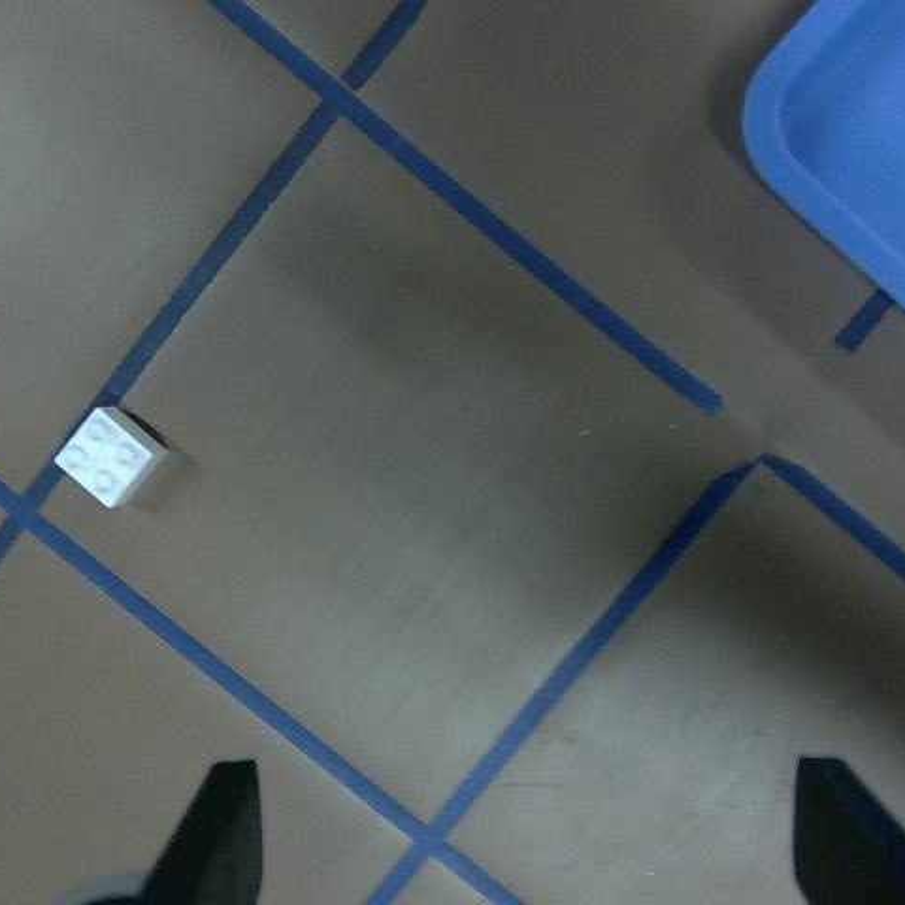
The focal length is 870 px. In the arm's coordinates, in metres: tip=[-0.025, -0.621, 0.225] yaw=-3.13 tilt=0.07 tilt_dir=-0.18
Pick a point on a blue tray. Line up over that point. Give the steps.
Blue tray: pixel (904, 117)
Where the gripper would land: (526, 534)
Error right in the picture: about 0.162 m
Error up in the picture: about 0.179 m
Picture right, in the arm's axes = (cos(yaw), sin(yaw)) = (cos(-3.13), sin(-3.13)) = (-1.000, -0.012)
Picture up, in the arm's axes = (-sin(yaw), cos(yaw)) = (0.012, -1.000)
Move = error right * picture right + error up * picture up = 0.162 * (-1.000, -0.012) + 0.179 * (0.012, -1.000) = (-0.160, -0.181) m
Target = tip + move = (-0.025, -0.621) + (-0.160, -0.181) = (-0.185, -0.802) m
Length of the move = sqrt((-0.160)^2 + (-0.181)^2) = 0.242 m
Lined up before the move (within 0.02 m)? 0.242 >= 0.02, so no
